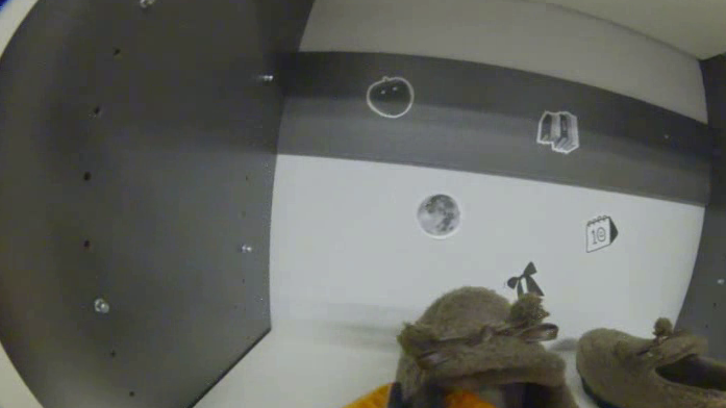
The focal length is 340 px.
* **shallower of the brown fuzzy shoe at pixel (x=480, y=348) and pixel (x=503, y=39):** The brown fuzzy shoe at pixel (x=480, y=348)
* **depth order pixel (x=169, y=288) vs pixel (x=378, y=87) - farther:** Pixel (x=378, y=87)
